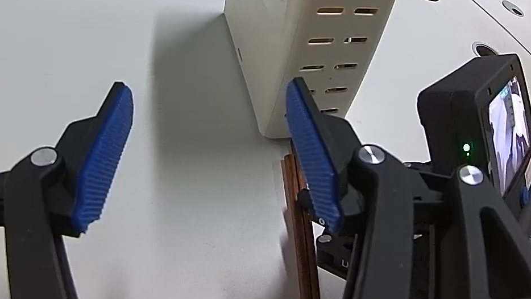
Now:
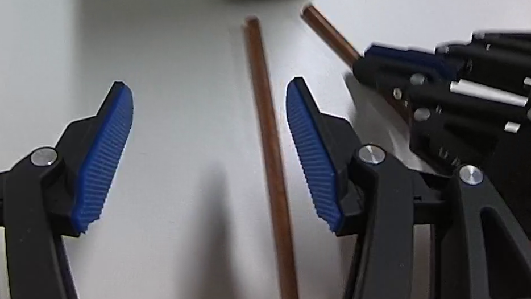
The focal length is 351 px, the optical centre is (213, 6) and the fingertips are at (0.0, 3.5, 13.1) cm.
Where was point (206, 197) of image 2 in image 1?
[241, 297]
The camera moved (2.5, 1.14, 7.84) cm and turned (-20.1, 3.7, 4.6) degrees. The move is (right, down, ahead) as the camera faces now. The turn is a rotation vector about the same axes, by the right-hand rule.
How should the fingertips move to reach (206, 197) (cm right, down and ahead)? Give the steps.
In image 1: (241, 297)
Lens distortion: too large to triangulate
Estimated depth ≈ 13.9 cm
Right of the camera ≈ -0.3 cm
Down from the camera ≈ 8.5 cm
Offset = (right, down, depth) - fingertips = (-0.3, 8.5, 13.9) - (0.0, 3.5, 13.1) = (-0.3, 5.0, 0.8) cm
Between the fingers? no
